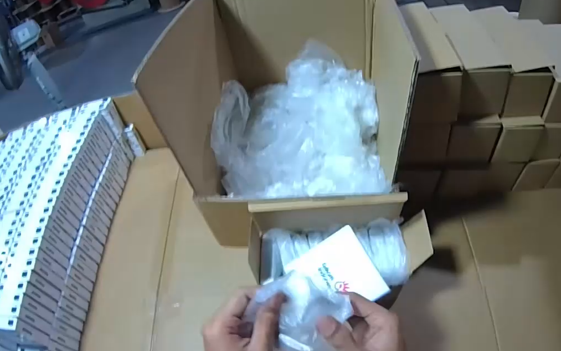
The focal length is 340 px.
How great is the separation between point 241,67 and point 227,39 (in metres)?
0.073

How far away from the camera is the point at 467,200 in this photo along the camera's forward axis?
0.631 meters

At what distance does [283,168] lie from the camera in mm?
579

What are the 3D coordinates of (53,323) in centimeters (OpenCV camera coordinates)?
(-40.7, 25.3, 46.7)

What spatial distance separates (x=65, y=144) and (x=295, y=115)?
494mm

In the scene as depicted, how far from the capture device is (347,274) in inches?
13.61

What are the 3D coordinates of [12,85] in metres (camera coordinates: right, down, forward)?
(-1.284, -0.467, 1.228)

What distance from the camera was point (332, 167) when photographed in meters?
0.602

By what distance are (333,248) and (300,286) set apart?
0.254 feet

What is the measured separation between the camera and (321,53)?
630mm

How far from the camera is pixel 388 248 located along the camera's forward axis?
1.578 ft

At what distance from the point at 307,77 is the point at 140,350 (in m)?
0.596

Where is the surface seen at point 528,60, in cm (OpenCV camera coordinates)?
(40.3, -19.9, 42.9)

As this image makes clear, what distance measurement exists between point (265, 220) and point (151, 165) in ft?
1.407

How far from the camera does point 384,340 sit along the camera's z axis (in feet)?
0.926

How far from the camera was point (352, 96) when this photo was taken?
0.610 m

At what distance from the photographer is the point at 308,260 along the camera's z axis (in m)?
0.364
